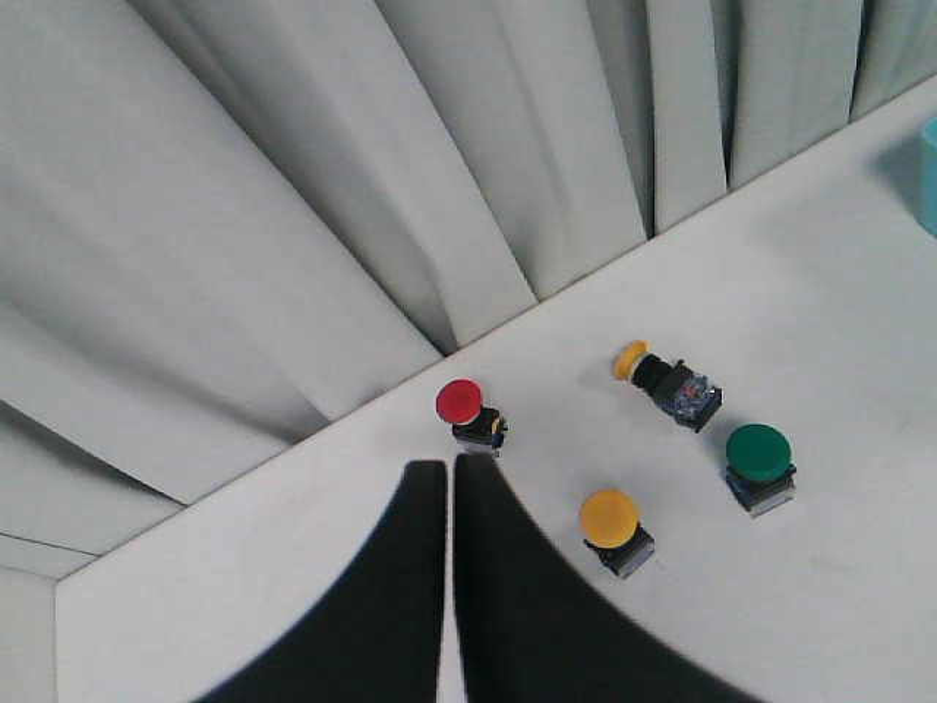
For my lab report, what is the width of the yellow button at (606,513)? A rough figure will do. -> 37 millimetres
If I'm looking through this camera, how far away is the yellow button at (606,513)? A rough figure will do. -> 476 millimetres
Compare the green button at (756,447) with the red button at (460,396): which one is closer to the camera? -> the green button
